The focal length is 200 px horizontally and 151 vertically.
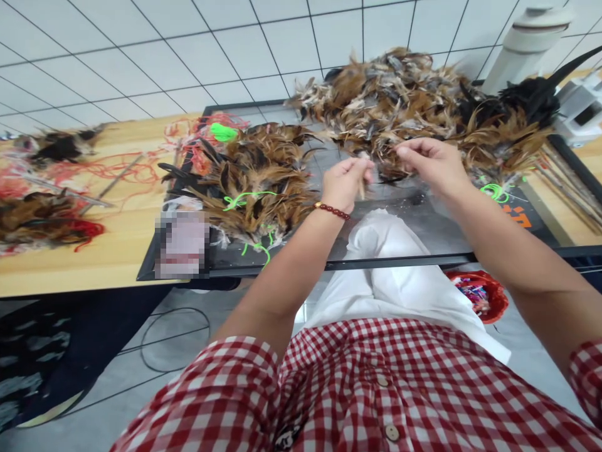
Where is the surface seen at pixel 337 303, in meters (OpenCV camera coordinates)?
(0.083, 0.228, 0.430)

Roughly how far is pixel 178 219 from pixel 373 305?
438 millimetres

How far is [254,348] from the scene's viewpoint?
21.3cm

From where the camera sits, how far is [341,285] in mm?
477

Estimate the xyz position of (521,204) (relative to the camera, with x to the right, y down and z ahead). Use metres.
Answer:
(0.376, -0.051, 0.265)

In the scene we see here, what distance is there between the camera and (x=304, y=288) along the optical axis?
0.888 ft

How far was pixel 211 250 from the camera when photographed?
16.06 inches

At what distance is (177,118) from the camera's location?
0.62 meters

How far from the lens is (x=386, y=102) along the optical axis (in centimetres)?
36.9

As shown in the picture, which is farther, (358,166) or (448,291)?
(448,291)

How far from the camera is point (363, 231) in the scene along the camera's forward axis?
1.551ft

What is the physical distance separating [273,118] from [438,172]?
0.56m

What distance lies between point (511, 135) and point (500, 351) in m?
0.50

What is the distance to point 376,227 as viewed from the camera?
0.44 m

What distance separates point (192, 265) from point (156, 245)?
0.283 ft

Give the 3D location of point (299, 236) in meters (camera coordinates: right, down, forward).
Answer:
(0.001, 0.020, 0.279)

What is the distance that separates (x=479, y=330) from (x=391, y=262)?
0.26 m

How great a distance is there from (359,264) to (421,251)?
0.618 ft

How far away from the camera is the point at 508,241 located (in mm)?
197
